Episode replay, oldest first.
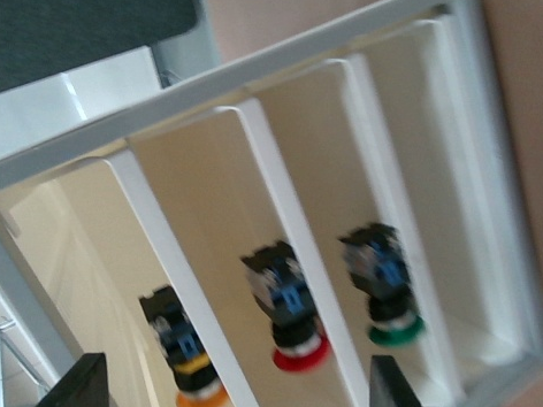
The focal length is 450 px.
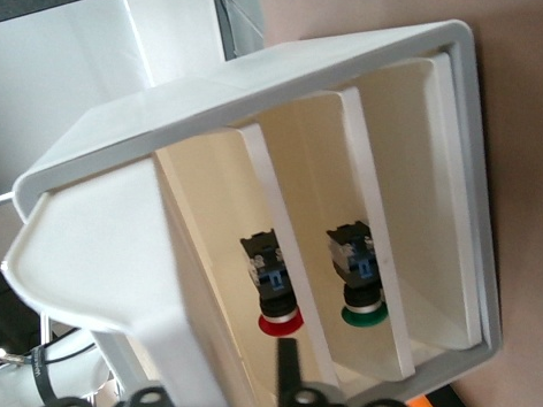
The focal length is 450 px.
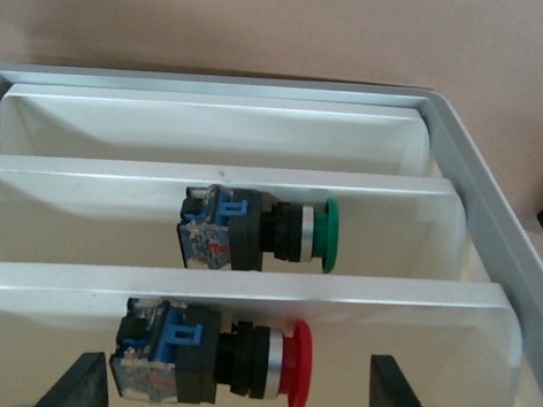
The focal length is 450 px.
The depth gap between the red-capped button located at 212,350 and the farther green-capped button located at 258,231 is 41mm.
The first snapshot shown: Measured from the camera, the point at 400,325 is 297mm away.
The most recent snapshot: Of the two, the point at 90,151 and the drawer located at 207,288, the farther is the point at 90,151.
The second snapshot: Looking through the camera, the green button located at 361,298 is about 351mm away.
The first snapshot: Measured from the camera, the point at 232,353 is 235mm away.
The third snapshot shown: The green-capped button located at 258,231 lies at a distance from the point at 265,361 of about 63mm.
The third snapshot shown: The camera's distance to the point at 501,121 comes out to 300mm.
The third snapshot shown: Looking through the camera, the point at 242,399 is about 206mm away.
